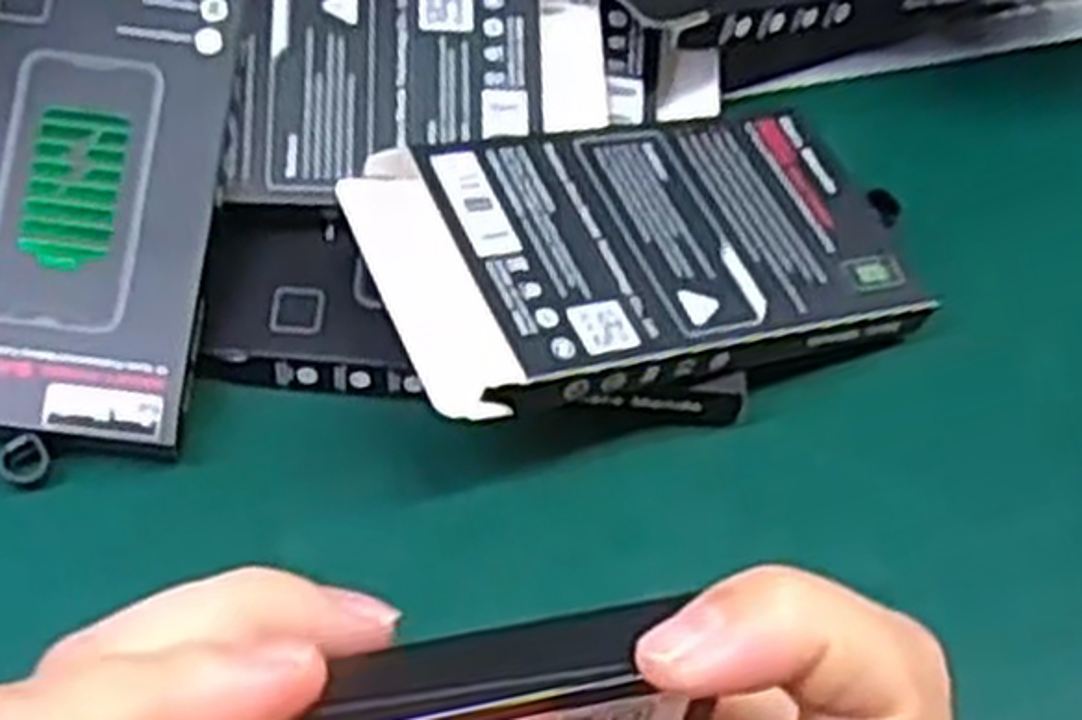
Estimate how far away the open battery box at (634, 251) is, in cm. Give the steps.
Edges: (378, 297), (872, 197)
Real span: about 13.6 cm
Span in pixels = sqrt((872 - 378)^2 + (297 - 197)^2) = 504 px
Focal length: about 1440 px
Distance from the camera = focal length * real span / span in pixels = 1440 * 13.6 / 504 = 38.9 cm
